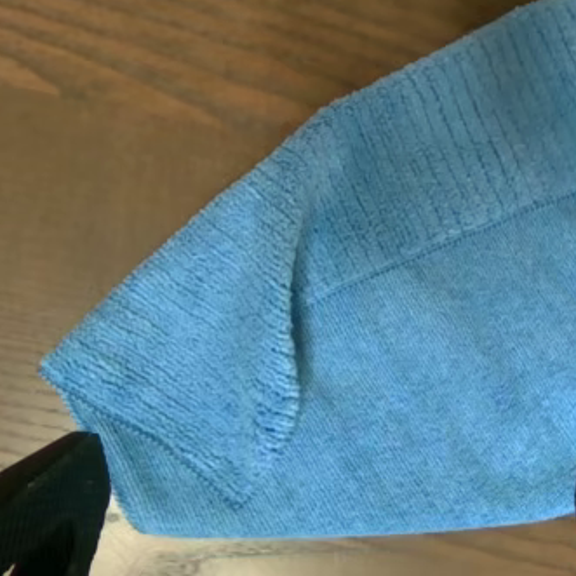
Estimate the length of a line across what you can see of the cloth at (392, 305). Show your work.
Actual size ≈ 20.7 cm
Edge pixels: (301, 127), (504, 524)
Size in pixels = √((504 - 301)² + (524 - 127)²) = 446 px
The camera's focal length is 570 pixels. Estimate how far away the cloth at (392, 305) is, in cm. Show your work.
Distance = focal length · actual size / size in pixels = 570 · 20.7 / 446 = 26.5 cm
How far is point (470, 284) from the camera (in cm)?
26.3
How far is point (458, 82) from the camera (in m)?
0.264
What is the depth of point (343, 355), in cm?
25.9
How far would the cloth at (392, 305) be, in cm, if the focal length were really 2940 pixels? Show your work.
Distance = focal length · actual size / size in pixels = 2940 · 20.7 / 446 = 136.5 cm
